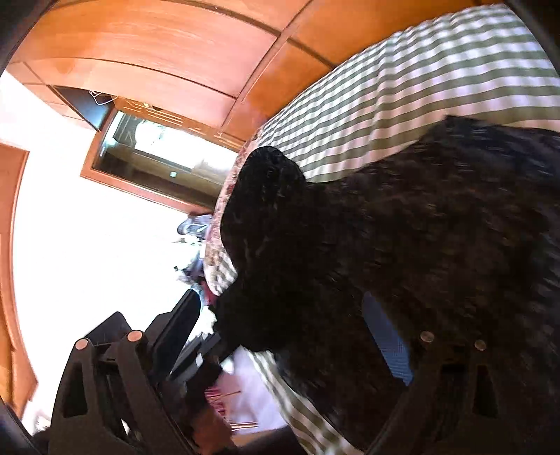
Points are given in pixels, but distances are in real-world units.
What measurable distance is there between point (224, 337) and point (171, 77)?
2.871 feet

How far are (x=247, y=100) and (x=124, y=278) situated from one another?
7.192 ft

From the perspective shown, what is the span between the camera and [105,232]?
5.837 feet

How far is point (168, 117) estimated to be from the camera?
1753mm

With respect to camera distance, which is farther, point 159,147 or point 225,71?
point 159,147

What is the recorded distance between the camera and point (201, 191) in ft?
11.88

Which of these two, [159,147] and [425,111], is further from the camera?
[159,147]

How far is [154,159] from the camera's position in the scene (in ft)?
10.32

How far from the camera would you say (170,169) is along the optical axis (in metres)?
3.32

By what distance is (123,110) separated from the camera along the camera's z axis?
5.263ft

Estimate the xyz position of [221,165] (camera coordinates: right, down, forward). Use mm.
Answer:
(-998, -1193, 3465)

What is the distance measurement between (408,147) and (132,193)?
2.47 metres

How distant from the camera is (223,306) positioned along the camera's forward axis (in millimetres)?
146

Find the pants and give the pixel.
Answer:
(403,245)

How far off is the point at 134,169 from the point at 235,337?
4.03 meters

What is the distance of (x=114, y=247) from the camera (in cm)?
183.4

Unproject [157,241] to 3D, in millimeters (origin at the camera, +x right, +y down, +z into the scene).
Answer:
(-1320, 70, 2078)
